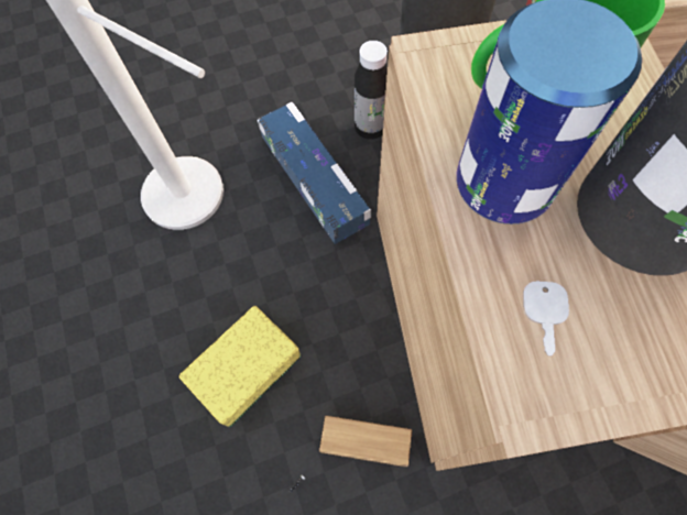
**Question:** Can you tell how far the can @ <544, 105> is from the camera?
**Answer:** approx. 23.5 centimetres

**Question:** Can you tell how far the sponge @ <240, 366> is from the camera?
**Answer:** approx. 54.7 centimetres

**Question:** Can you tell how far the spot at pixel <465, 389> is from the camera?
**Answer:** approx. 33.9 centimetres

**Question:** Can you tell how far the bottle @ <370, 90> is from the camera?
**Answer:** approx. 61.7 centimetres

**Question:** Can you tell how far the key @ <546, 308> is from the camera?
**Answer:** approx. 31.3 centimetres

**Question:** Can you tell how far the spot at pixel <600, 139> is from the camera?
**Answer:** approx. 36.4 centimetres

